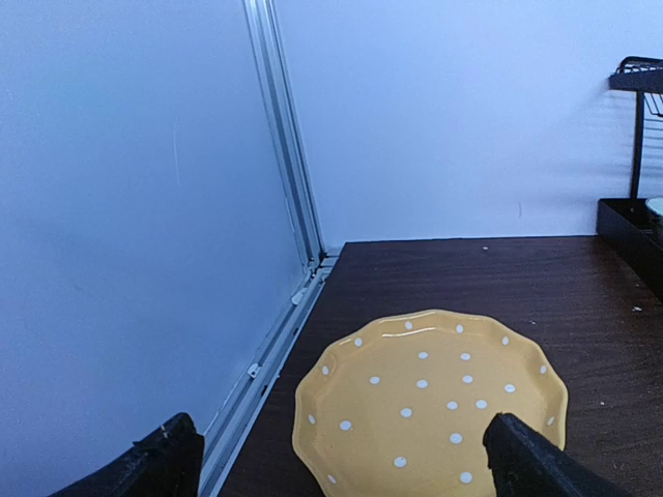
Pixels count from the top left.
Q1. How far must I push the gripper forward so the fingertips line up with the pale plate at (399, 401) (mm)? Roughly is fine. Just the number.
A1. 114

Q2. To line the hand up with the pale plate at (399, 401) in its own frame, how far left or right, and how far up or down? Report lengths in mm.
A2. right: 40 / down: 113

